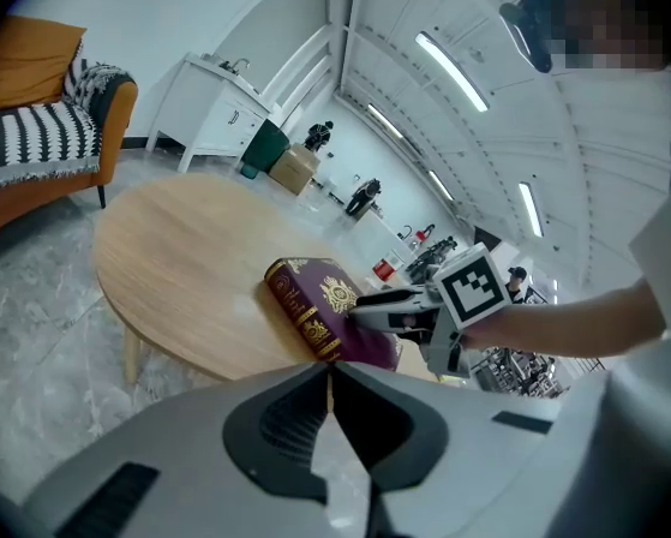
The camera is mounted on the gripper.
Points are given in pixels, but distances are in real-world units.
The Euclidean distance from pixel (191, 317) to pixel (323, 108) measures 20.4 feet.
Between pixel (317, 162) and pixel (481, 165), the distance is 10.3 feet.
Straight-line distance, pixel (351, 141) to pixel (383, 347): 19.7 feet.
The range from the camera to pixel (481, 165) is 8.8 feet.
Of the two, pixel (317, 162) and pixel (351, 141), the farther is pixel (351, 141).
The depth of pixel (328, 332) is 0.7 feet.
